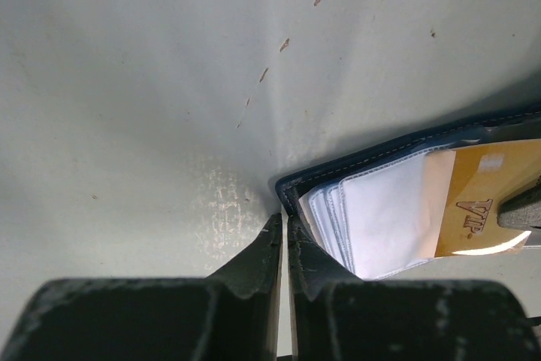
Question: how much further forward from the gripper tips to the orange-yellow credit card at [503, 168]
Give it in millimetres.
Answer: 9 millimetres

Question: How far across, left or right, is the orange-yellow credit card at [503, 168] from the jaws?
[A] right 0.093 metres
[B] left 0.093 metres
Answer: A

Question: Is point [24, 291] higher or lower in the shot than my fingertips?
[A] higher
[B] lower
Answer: B

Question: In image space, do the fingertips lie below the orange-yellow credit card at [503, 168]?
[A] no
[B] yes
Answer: B

